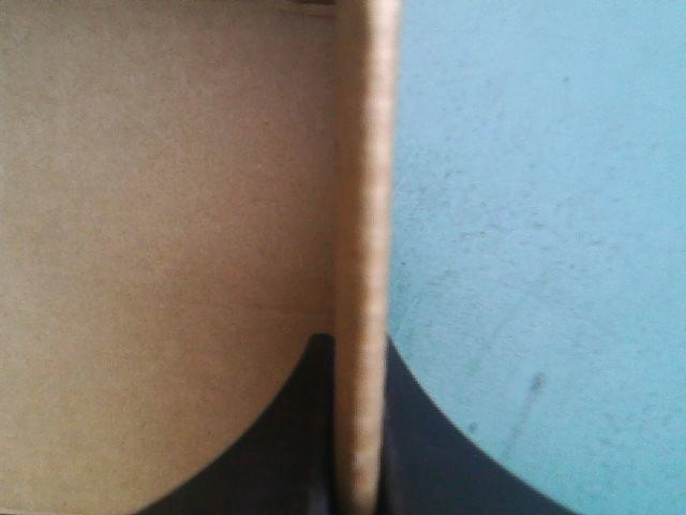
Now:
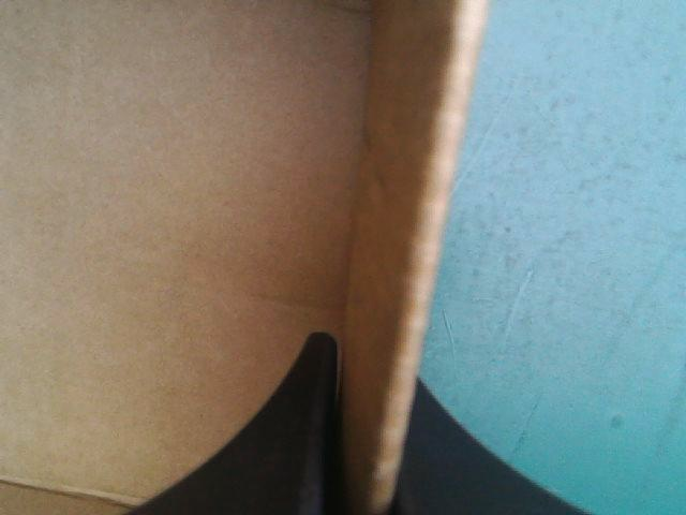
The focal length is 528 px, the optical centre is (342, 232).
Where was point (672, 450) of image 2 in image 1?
[508, 454]
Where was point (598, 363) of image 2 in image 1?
[452, 374]
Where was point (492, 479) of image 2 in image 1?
on the gripper
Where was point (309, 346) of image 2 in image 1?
on the gripper
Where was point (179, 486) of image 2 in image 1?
on the gripper
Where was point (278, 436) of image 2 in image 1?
on the gripper
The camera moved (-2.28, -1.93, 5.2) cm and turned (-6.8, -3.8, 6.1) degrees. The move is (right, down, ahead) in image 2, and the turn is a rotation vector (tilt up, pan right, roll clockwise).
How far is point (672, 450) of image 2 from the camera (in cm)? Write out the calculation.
Match in image 1: (508, 454)
Lens distortion: small
Corrected for the turn = (508, 454) rotated by (6.8, 3.8, -6.1) degrees = (559, 368)
Shift in x = 559 − 672 = -113 px
Pixels from centre = 559 − 342 = 217 px
Depth = (focal length × move right − pixels from centre × move ahead) / shift = (528 × (-2.28) − 217 × 5.2) / (-113) = (-1203.84 − 1128.4) / (-113) = -2332.24 / (-113) = 20.6 cm
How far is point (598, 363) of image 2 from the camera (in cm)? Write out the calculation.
Match in image 1: (452, 374)
Lens distortion: small
Corrected for the turn = (452, 374) rotated by (6.8, 3.8, -6.1) degrees = (497, 296)
Shift in x = 497 − 598 = -101 px
Pixels from centre = 497 − 342 = 155 px
Depth = (focal length × move right − pixels from centre × move ahead) / shift = (528 × (-2.28) − 155 × 5.2) / (-101) = (-1203.84 − 806) / (-101) = -2009.84 / (-101) = 19.9 cm
